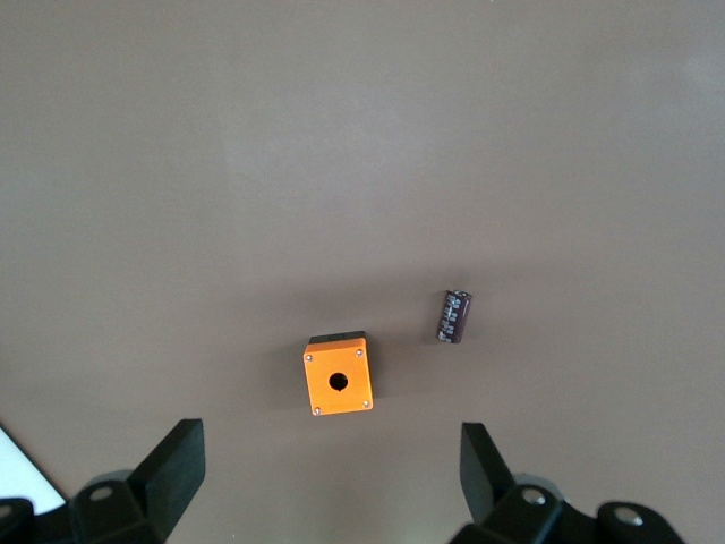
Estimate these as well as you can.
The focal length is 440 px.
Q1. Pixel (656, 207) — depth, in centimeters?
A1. 53.6 centimeters

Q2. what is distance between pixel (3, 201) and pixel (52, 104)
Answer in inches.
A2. 5.3 inches

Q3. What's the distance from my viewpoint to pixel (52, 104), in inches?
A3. 20.2 inches

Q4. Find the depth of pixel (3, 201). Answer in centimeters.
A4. 53.2 centimeters

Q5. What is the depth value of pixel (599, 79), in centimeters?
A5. 51.1 centimeters

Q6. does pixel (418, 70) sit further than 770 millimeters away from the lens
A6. no

